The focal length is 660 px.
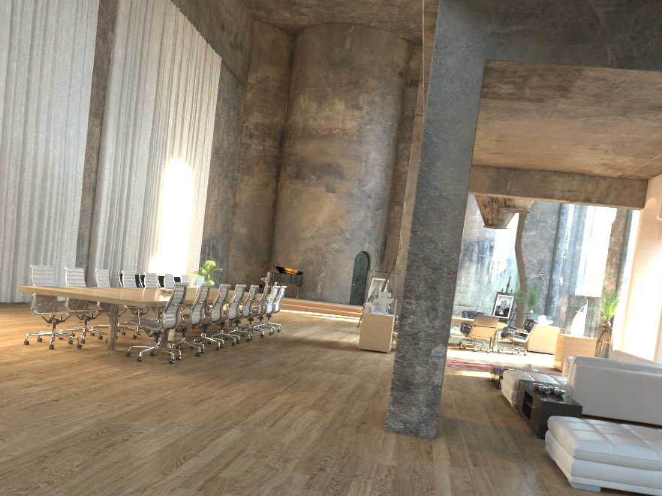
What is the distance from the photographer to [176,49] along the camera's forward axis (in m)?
20.4

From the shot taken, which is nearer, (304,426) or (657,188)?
(304,426)

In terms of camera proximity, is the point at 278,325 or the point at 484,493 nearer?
the point at 484,493

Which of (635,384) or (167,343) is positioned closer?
(635,384)

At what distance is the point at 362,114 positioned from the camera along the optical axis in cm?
2764

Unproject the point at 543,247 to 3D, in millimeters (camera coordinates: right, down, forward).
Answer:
(6148, 1, 19327)

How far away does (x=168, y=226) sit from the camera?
68.7 ft

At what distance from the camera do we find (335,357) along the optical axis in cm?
1086

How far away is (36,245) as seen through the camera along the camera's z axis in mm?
13957

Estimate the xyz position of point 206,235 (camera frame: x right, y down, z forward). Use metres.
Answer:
(-4.70, -0.46, 25.08)

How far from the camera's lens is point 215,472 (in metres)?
3.97

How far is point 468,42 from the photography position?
19.1 feet

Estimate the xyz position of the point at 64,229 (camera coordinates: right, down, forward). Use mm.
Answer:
(-6029, -400, 14983)

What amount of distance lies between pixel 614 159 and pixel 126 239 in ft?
40.2

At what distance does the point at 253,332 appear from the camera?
44.4 ft

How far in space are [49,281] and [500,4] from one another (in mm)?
6375

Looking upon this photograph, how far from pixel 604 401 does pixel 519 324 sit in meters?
12.1

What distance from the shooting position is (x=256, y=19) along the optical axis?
1122 inches

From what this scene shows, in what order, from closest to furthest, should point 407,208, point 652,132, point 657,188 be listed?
point 652,132 → point 657,188 → point 407,208

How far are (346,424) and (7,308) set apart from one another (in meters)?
9.26

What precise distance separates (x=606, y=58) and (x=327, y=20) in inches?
922

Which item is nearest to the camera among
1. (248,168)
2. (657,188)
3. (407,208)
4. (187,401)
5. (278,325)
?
(187,401)

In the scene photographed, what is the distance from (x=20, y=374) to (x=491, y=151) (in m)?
8.65
